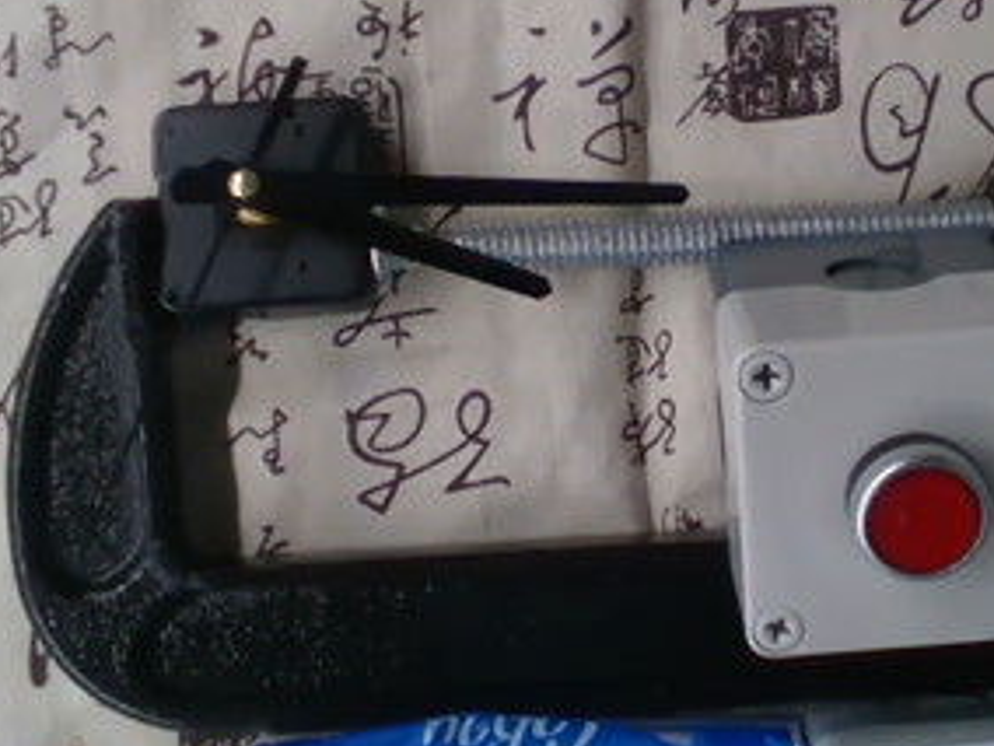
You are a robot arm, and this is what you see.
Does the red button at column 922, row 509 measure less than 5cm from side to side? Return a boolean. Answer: True
